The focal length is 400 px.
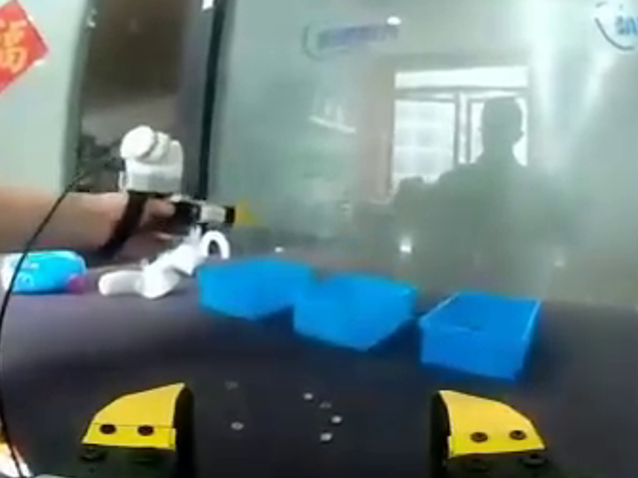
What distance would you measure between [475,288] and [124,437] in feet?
2.432

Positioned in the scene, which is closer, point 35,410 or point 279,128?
point 35,410

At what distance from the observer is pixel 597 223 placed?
0.594 m

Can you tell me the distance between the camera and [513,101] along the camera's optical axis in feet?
2.136

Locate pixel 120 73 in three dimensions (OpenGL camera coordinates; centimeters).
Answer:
(-78.0, 63.4, -134.3)

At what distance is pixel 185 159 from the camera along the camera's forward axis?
1042 millimetres

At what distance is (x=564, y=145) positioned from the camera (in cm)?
61.0

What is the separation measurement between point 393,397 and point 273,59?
2.789 feet

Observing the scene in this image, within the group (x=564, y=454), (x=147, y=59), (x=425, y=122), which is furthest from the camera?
(x=147, y=59)

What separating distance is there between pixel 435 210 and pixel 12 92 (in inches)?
66.62

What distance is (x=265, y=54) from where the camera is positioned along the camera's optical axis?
0.941 meters

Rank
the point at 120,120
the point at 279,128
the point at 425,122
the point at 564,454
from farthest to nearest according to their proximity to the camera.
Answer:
the point at 120,120 → the point at 279,128 → the point at 425,122 → the point at 564,454

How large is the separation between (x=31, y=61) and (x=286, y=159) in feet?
4.397

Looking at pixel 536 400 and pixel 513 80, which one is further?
pixel 513 80

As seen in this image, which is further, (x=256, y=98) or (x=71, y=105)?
(x=71, y=105)

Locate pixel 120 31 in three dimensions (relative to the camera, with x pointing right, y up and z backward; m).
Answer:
(-0.813, 0.827, -1.335)

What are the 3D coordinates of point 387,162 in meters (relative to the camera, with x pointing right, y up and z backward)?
(0.140, 0.154, -0.803)

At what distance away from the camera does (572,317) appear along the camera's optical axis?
1.812ft

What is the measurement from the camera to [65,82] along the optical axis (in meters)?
1.446

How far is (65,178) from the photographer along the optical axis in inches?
60.68

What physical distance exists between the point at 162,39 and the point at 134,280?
0.981 meters

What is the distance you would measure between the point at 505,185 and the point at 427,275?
0.234 meters

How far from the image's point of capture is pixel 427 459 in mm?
249
